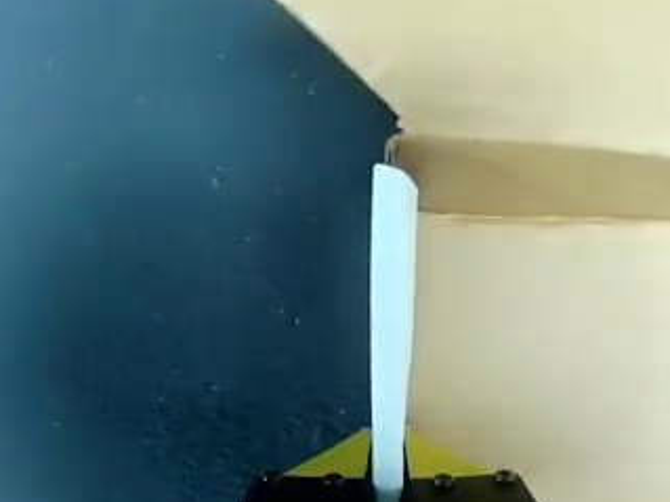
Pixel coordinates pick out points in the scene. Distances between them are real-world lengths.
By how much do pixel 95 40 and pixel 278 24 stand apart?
0.263 ft

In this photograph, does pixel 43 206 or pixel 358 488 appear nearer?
pixel 358 488

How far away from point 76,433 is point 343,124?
0.139 metres

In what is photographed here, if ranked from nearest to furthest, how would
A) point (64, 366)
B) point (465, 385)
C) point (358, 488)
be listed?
1. point (358, 488)
2. point (465, 385)
3. point (64, 366)

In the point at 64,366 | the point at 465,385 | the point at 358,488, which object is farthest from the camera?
the point at 64,366

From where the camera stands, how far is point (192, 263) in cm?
12.5

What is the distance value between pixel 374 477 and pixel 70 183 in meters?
0.138

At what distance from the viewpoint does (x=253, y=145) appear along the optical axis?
12.5cm

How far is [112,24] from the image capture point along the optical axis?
142 mm

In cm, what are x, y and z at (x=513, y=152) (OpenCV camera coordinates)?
(4.3, -2.5, 10.1)

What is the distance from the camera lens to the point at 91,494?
12.9cm

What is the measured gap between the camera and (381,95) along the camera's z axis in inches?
4.66

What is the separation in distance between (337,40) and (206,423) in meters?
0.119

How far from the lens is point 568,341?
9.9cm

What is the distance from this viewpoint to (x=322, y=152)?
0.121 metres

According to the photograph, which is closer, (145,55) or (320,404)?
(320,404)

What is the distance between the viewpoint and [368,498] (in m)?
0.075

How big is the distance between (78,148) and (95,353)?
0.073 metres

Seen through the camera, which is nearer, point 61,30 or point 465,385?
point 465,385

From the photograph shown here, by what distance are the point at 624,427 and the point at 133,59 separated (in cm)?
19.6

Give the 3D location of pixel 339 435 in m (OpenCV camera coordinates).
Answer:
(0.000, 0.050, 0.113)

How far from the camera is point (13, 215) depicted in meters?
0.144

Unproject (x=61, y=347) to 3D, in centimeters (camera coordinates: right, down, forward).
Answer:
(-9.9, 3.2, 13.3)
